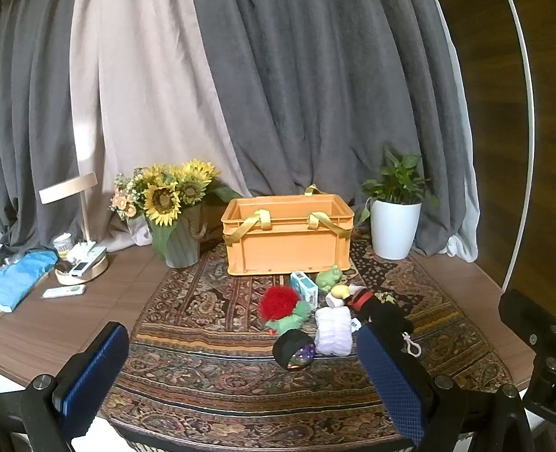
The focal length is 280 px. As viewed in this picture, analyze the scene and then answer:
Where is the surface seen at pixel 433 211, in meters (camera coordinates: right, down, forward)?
(0.425, -0.046, 0.666)

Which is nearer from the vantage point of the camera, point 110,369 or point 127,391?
point 110,369

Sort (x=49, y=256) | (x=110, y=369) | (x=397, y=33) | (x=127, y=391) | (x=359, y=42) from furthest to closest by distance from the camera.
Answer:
(x=49, y=256), (x=359, y=42), (x=397, y=33), (x=127, y=391), (x=110, y=369)

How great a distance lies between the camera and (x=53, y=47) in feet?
1.802

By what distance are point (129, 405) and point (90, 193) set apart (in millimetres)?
727

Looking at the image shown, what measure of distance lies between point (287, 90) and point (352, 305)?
0.547 metres

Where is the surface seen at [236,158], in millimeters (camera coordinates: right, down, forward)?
(-124, -208, 824)

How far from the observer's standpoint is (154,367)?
0.366 m

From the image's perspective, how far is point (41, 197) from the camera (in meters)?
0.519

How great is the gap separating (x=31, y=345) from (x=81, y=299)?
189 mm

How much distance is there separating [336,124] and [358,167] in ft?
0.610

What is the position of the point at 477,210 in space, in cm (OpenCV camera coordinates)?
(55.4, -5.3, 61.5)

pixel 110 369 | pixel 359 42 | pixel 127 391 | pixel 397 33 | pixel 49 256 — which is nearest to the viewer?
pixel 110 369

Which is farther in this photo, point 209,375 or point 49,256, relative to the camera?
point 49,256

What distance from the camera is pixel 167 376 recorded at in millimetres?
353

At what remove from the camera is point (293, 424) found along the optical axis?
0.283 m

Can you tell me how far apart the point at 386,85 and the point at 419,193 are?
288 millimetres

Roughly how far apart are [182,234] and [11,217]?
900mm

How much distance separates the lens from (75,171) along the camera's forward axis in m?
0.729

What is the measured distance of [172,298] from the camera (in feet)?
1.831

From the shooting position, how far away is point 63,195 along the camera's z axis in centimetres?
53.3

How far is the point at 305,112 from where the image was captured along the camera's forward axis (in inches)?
28.64

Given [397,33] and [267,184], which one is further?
[267,184]
